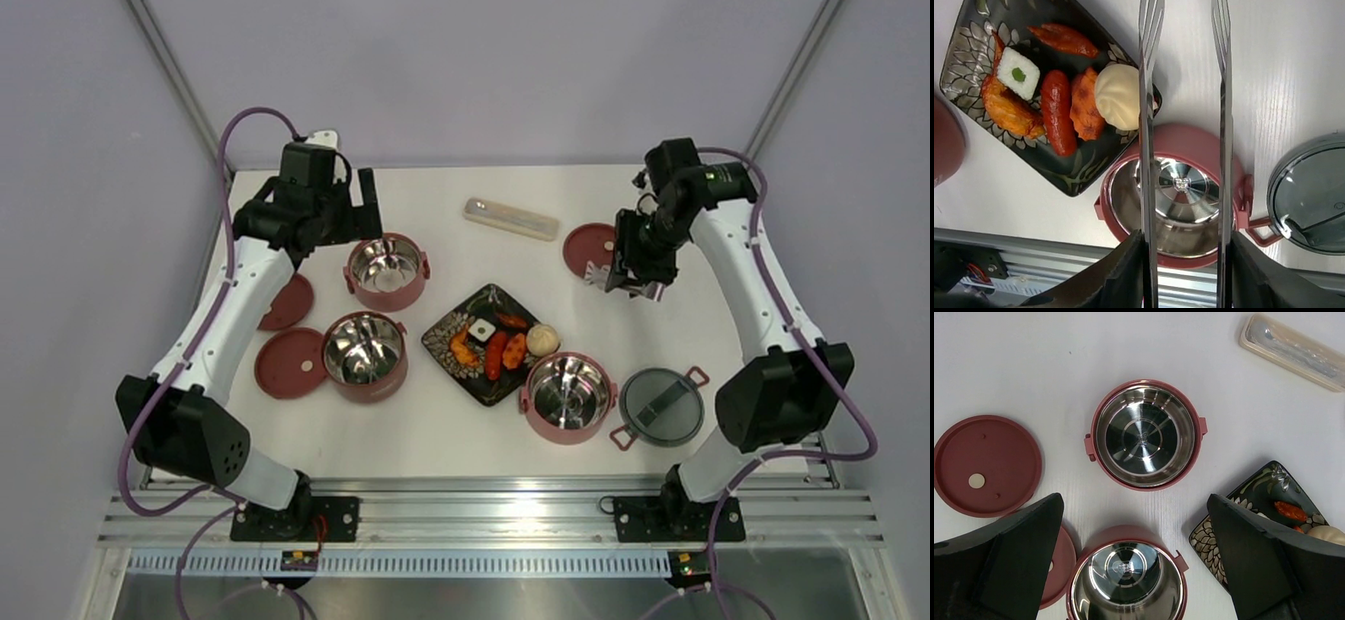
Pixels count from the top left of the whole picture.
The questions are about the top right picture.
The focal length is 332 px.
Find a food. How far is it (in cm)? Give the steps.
Pixel: (1057, 111)
Edge pixels: (1053, 70), (1061, 156)
Size in pixels = √((1061 − 1053)² + (156 − 70)²) = 86 px
True size ≈ 9.0 cm
Distance = focal length × true size / size in pixels = 332 × 9.0 / 86 = 34.7 cm
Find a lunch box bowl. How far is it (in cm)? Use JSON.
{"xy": [1187, 135], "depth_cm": 32.3}
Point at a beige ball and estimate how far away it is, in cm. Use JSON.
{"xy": [1119, 107], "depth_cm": 28.3}
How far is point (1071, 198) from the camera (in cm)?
44.3
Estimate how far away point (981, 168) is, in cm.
45.1
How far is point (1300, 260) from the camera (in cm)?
40.9
